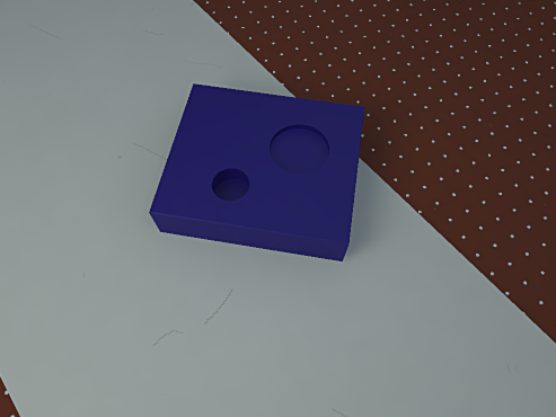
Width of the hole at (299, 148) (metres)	0.035 m
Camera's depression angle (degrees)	62°
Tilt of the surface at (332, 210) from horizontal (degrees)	0°
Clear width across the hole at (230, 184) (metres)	0.021 m
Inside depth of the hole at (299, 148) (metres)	0.004 m
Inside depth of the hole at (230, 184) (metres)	0.011 m
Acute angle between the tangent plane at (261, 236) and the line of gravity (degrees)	1°
